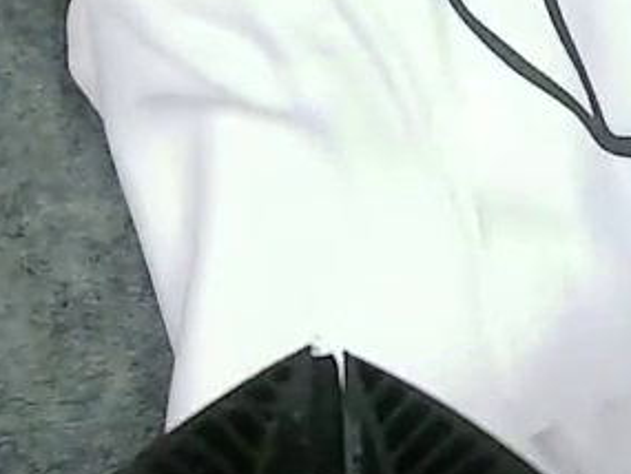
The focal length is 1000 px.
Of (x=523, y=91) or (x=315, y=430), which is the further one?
(x=523, y=91)

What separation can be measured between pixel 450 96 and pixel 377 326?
52 mm

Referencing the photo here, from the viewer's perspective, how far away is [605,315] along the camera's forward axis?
22.3 centimetres

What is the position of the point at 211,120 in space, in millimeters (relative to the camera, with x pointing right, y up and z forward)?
(-21, 23, 202)

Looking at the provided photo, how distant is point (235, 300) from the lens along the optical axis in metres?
0.211

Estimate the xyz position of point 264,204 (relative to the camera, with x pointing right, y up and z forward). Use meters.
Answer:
(-0.010, 0.007, 0.208)

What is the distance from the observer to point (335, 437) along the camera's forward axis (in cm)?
12.6

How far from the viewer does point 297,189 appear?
20.8 centimetres

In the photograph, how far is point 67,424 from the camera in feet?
0.795

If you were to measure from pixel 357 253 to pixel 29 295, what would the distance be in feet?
0.245

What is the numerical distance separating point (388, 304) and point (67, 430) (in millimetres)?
85

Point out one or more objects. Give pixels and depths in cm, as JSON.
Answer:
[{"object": "white shirt", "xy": [330, 125], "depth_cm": 20.5}]

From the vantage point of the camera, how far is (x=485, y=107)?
0.214m

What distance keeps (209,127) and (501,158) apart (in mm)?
63

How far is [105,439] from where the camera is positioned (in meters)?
0.244

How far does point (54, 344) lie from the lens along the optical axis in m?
0.235

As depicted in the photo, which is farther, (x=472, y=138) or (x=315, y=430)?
(x=472, y=138)

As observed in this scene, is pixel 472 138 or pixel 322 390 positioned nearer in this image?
pixel 322 390
